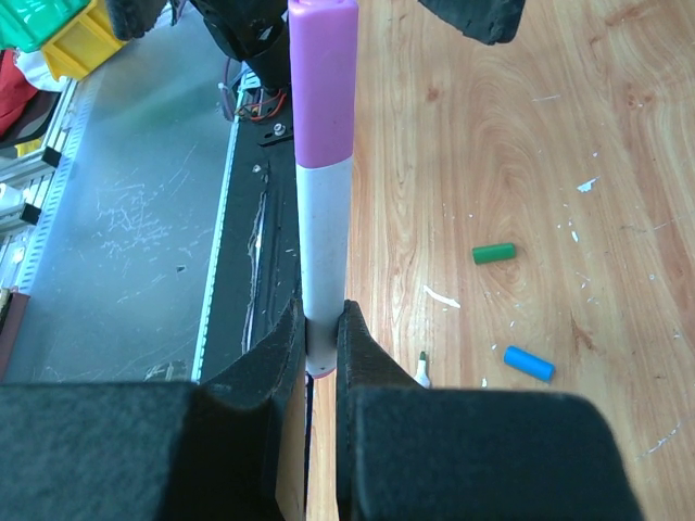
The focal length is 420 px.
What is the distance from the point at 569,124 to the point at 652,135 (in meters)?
0.06

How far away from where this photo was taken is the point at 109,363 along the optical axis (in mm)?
465

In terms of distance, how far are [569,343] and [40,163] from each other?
0.80 meters

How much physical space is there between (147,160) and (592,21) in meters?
0.55

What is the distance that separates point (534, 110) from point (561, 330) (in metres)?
0.19

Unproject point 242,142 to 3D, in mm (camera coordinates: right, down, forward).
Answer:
(-123, -139, 511)

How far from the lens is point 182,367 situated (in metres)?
0.42

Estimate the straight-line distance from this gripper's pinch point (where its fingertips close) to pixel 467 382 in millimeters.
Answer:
192

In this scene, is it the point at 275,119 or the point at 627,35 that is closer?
the point at 627,35

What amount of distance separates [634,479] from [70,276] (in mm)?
633

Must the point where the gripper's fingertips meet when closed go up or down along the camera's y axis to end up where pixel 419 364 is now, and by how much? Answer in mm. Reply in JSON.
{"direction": "down", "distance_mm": 59}

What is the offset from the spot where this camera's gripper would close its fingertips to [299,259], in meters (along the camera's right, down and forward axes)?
(-0.037, -0.017, 0.260)

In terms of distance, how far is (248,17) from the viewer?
1.313ft

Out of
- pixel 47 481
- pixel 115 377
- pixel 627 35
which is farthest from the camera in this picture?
pixel 115 377

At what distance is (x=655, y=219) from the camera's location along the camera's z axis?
0.946 ft

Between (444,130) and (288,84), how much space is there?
0.21 m

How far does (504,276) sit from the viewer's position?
319 mm

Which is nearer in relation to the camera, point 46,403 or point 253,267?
point 46,403

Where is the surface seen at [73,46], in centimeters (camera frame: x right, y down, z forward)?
(-47.6, -37.2, 73.3)

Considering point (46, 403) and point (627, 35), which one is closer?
point (46, 403)

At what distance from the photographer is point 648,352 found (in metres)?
0.26

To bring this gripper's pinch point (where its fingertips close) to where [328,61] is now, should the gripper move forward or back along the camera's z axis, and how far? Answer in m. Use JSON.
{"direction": "back", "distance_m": 0.076}

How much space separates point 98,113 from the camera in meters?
0.71

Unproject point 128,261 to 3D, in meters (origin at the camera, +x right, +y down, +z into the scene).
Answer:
(-0.266, 0.004, 0.519)

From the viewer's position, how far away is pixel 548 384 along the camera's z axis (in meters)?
0.28

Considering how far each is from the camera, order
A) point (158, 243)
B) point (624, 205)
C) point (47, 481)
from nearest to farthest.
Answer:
point (47, 481), point (624, 205), point (158, 243)

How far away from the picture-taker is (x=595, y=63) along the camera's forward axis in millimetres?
353
